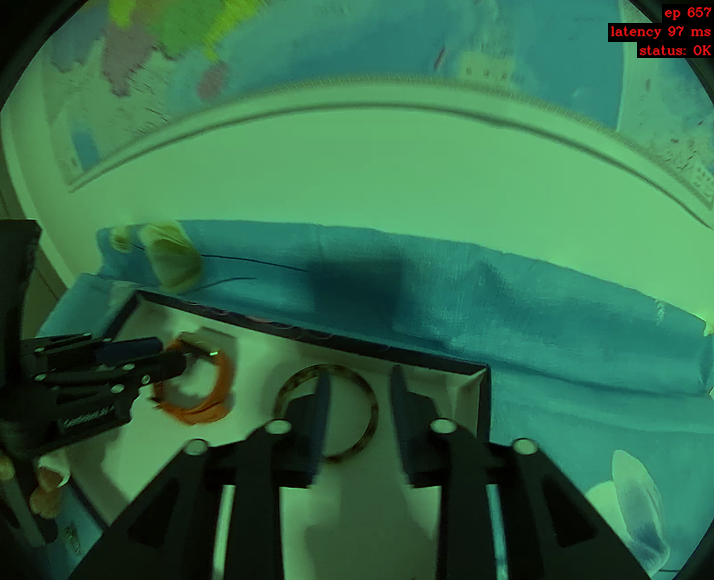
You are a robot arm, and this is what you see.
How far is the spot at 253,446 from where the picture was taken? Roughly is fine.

Its depth is about 3 in.

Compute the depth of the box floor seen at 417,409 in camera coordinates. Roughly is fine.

The box floor seen at 417,409 sits about 4 in away.

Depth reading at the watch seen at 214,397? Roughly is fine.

6 in, roughly.

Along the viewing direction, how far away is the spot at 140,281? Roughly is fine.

I'd say 12 in.

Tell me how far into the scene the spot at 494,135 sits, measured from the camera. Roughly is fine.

Close to 5 in.

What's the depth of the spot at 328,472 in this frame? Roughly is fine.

The depth is 5 in.

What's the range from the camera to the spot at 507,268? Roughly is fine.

The camera is 7 in from the spot at 507,268.

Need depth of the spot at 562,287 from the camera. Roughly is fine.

It's about 6 in away.

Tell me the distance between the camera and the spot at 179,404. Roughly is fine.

6 in.

